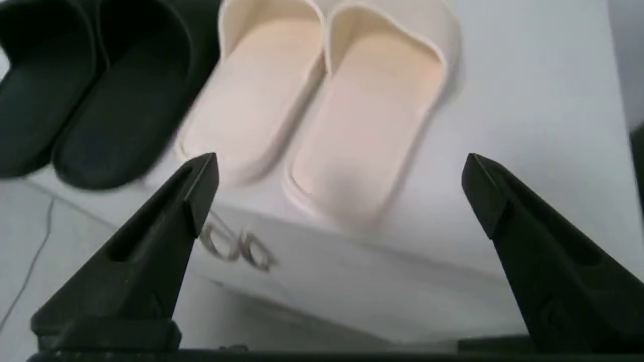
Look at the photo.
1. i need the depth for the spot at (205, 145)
about 10 in
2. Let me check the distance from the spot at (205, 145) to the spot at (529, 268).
about 9 in
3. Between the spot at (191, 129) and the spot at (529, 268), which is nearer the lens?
the spot at (529, 268)
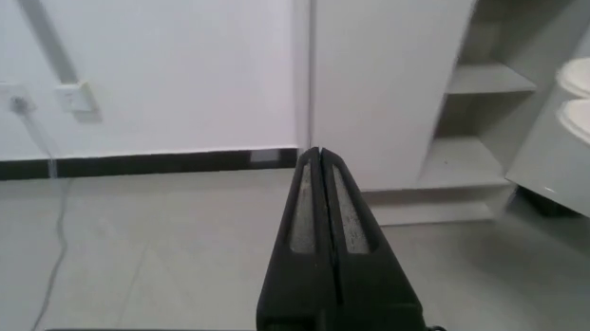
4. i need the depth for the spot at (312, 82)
about 23 in
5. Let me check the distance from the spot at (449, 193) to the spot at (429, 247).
about 7 in
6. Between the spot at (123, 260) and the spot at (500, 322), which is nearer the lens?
the spot at (500, 322)
